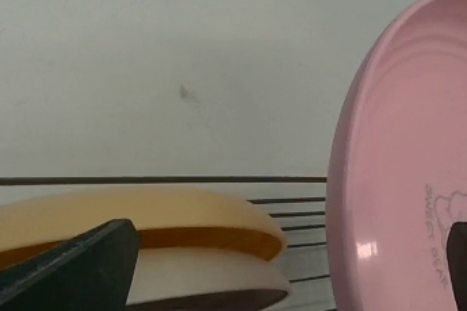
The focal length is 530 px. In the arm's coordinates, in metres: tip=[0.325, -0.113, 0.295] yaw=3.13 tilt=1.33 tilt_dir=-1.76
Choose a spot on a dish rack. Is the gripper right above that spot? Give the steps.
Dish rack: pixel (305, 194)
Going straight down, the gripper lands at: (175, 272)
Gap right in the image ≈ 0.201 m
Gap up in the image ≈ 0.130 m
Image right, in the arm's axes = (cos(yaw), sin(yaw)) = (cos(3.13), sin(3.13)) = (-1.000, 0.012)
Image up, in the arm's axes = (-sin(yaw), cos(yaw)) = (-0.012, -1.000)
Move = gap right × image right + gap up × image up = 0.201 × (-1.000, 0.012) + 0.130 × (-0.012, -1.000) = (-0.203, -0.128) m
Target = tip + move = (0.325, -0.113) + (-0.203, -0.128) = (0.122, -0.241) m
Length of the move = √((-0.203)² + (-0.128)²) = 0.240 m
Lined up (within 0.02 m)? 0.240 ≥ 0.02, so no
